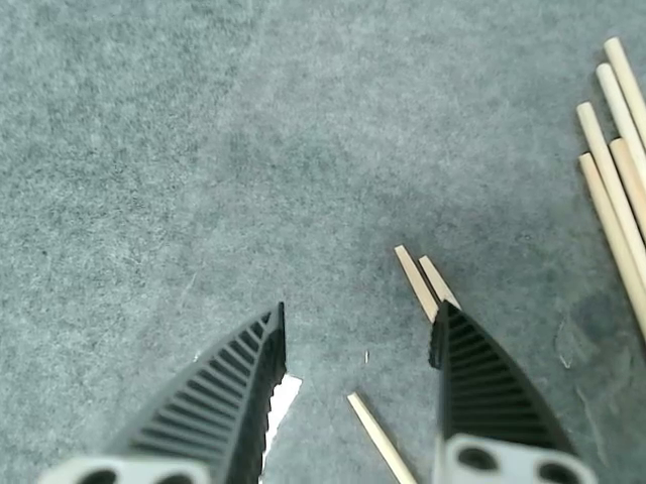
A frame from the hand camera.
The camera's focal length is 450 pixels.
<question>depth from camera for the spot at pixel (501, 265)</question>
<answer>~19.3 cm.</answer>
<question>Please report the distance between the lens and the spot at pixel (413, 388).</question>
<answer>~19.3 cm.</answer>
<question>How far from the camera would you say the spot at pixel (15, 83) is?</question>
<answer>~22.2 cm.</answer>
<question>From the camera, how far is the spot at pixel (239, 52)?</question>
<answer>~21.2 cm.</answer>
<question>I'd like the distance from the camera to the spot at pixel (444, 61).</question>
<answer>~20.2 cm.</answer>
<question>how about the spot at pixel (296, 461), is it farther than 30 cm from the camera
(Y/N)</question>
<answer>N.</answer>
